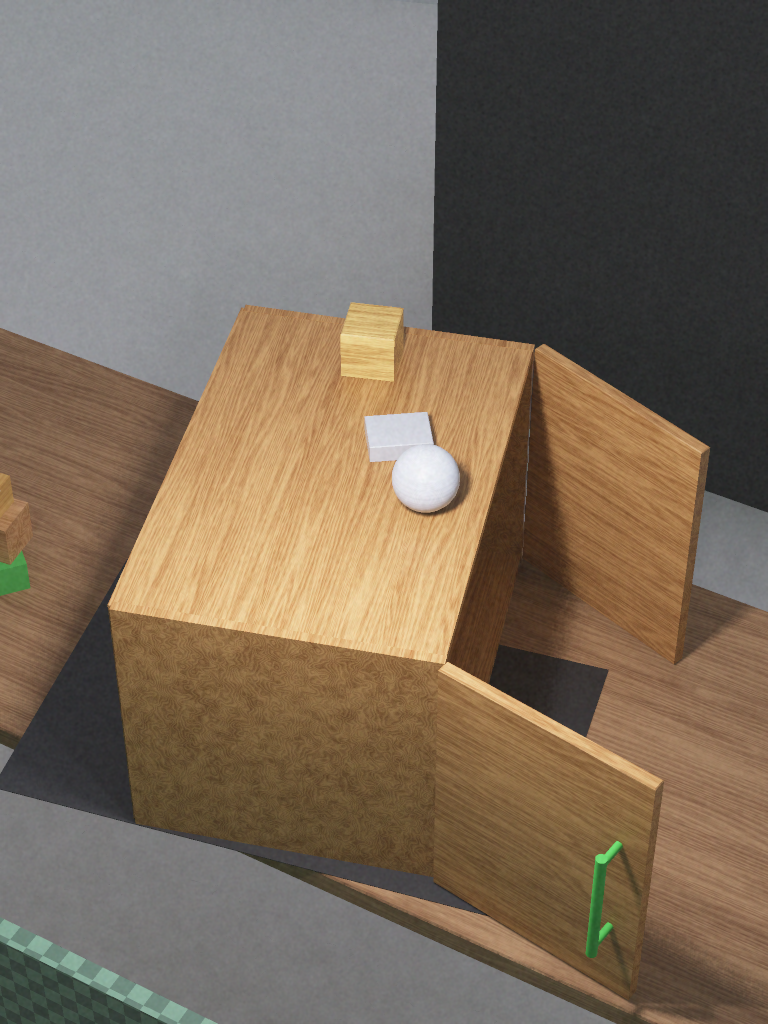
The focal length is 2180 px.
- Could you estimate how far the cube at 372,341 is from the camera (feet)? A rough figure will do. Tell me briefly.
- The camera is 7 ft from the cube at 372,341.
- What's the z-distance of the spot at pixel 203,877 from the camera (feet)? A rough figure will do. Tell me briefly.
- Estimated at 11 ft.
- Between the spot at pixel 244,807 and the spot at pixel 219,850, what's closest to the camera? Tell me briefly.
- The spot at pixel 244,807 is closer to the camera.
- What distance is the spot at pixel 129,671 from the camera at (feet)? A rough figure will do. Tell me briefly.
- The depth is 7 ft.
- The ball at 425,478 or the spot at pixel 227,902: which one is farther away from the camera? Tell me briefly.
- It would be the spot at pixel 227,902.
